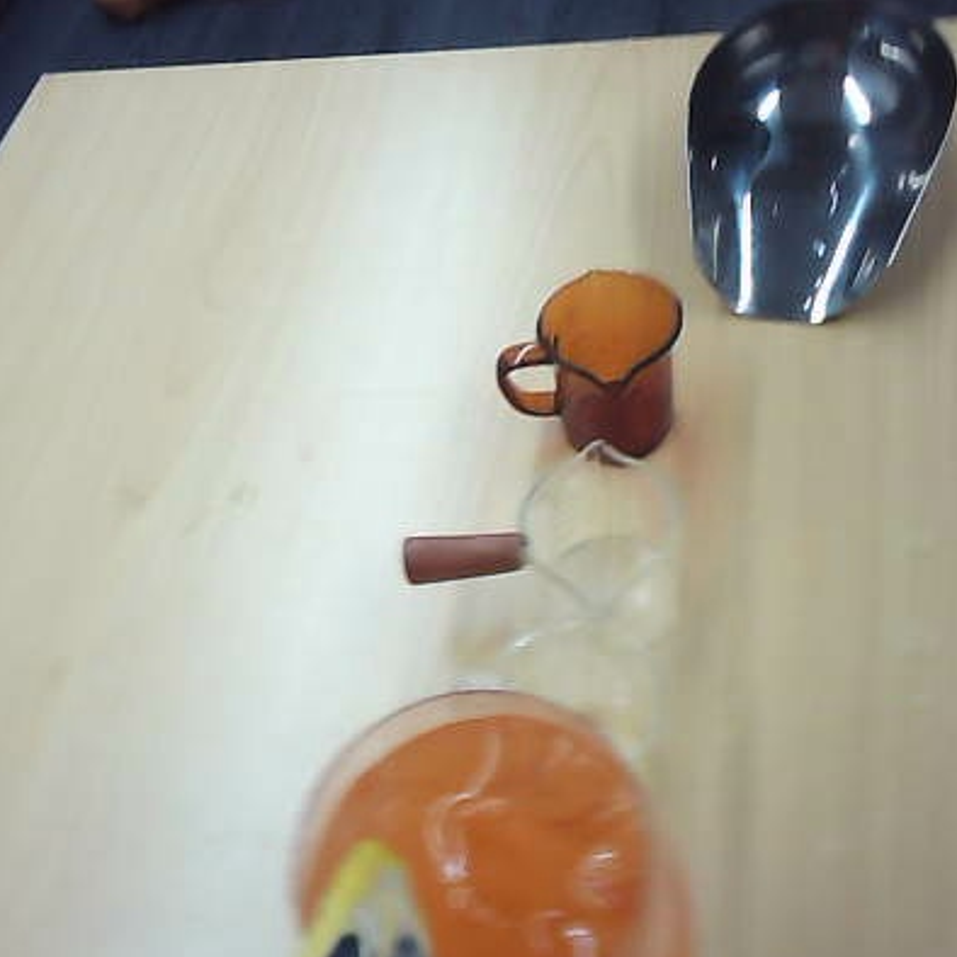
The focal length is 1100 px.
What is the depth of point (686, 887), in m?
0.380
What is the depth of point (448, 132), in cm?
63.8
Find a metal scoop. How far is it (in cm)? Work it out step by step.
Location: (822, 103)
Endpoints: (688, 143), (934, 169)
Size in pixels = sqrt((934 - 688)^2 + (169 - 143)^2) = 247 px
Physical size ≈ 11.4 cm
Depth = focal length * physical size / size in pixels = 1100 * 11.4 / 247 = 50.8 cm
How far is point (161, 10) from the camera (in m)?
2.229
